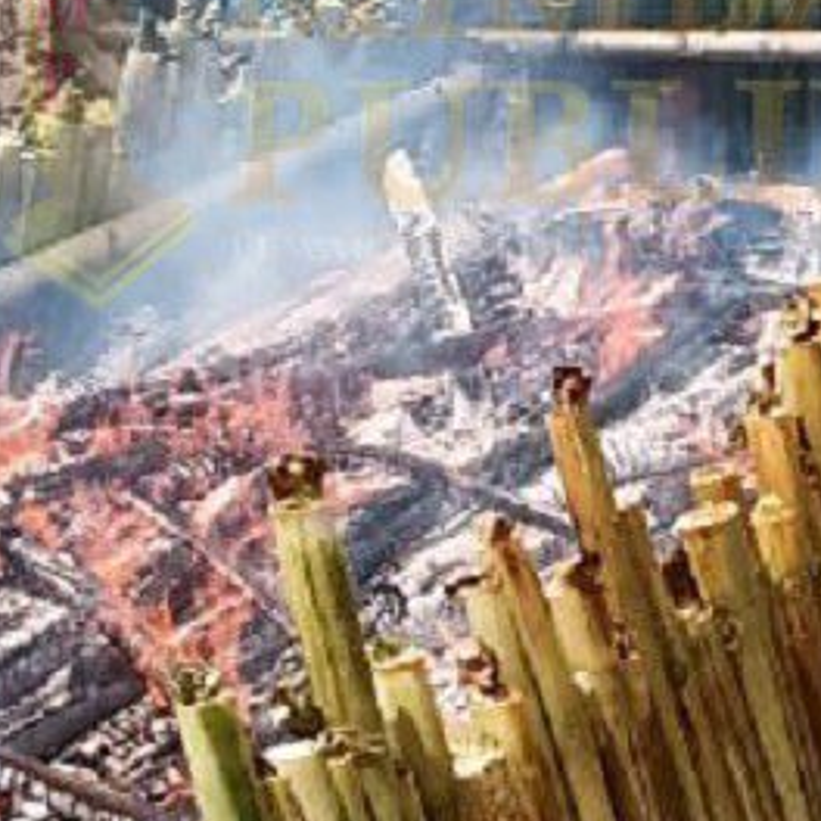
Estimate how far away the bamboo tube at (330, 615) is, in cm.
309.6
